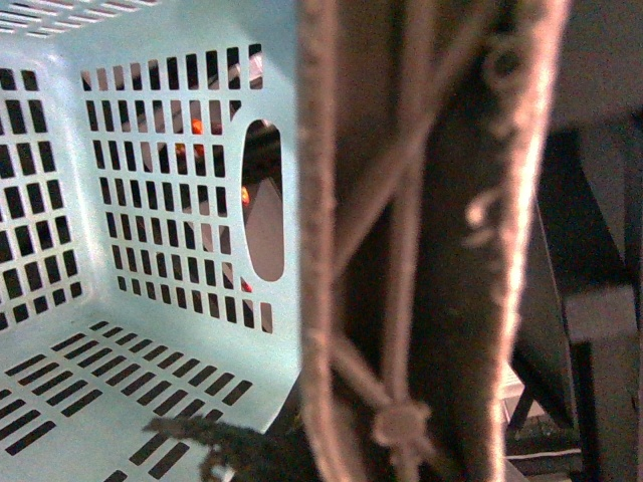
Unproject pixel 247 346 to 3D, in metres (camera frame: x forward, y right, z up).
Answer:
(0.285, -0.052, -0.071)

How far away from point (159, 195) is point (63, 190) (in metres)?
0.081

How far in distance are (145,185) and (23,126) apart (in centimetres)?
9.2

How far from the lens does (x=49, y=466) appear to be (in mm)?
215

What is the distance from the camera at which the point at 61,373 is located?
10.91 inches

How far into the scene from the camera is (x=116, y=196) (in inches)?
11.74

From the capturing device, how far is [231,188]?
0.259 metres

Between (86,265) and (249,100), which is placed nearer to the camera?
(249,100)

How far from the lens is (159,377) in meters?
0.276

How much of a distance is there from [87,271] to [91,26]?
0.181 metres

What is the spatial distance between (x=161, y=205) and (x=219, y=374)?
0.412 ft

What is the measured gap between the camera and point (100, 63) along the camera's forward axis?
0.868 feet

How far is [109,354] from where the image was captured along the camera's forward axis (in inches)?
11.62

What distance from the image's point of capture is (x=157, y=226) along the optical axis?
1.006 feet

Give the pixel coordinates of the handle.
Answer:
[432, 252]

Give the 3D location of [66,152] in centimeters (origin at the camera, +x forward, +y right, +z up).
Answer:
(29.5, -18.9, 7.0)

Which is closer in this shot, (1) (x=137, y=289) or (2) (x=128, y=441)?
(2) (x=128, y=441)
